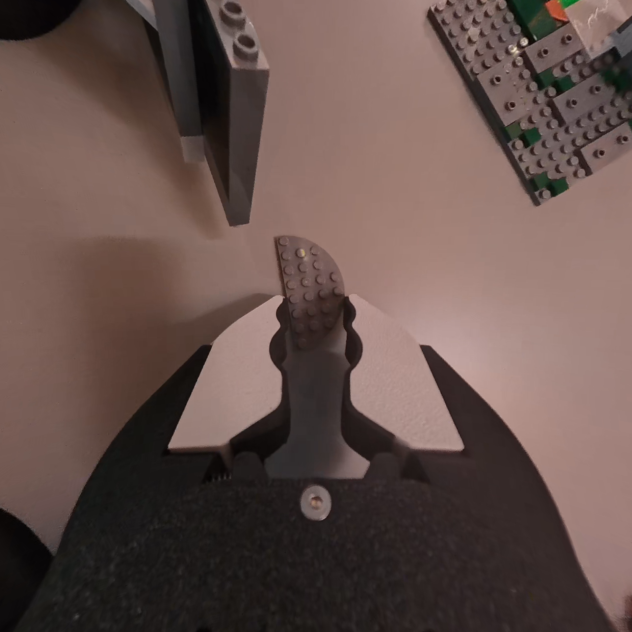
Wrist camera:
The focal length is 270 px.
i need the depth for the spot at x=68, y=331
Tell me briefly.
Roughly 143 mm.
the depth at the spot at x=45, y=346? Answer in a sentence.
The spot at x=45, y=346 sits about 142 mm away.
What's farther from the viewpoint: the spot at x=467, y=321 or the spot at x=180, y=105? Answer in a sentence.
The spot at x=467, y=321 sits farther back.
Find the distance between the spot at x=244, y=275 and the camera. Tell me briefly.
Roughly 148 mm.
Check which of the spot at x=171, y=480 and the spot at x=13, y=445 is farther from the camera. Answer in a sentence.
I think the spot at x=13, y=445.
